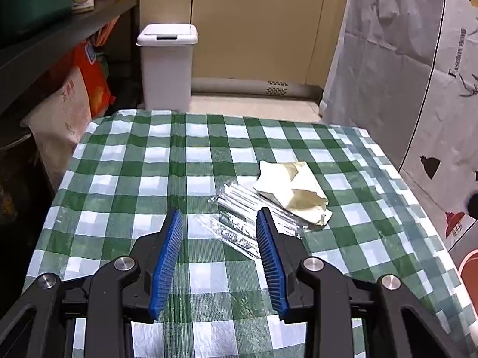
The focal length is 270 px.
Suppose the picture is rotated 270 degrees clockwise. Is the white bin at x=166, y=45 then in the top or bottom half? bottom
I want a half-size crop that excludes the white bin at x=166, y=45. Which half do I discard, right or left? left
